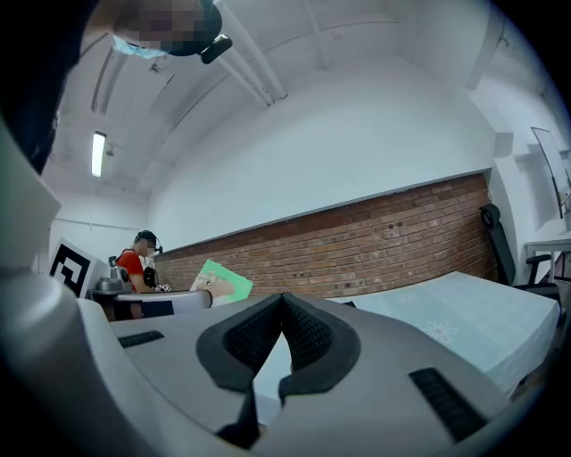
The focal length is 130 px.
pixel (320, 144) depth from viewpoint:
94.1 cm
pixel (176, 150) depth from viewpoint:
186.8 cm
pixel (282, 254) depth from viewpoint:
112.0 cm
pixel (386, 137) depth from viewpoint:
73.2 cm
pixel (196, 132) depth from viewpoint:
165.9 cm
pixel (267, 243) depth from viewpoint:
119.2 cm
pixel (329, 183) distance from lens:
88.7 cm
point-to-point distance pixel (386, 137)–pixel (320, 144):
50.1 cm
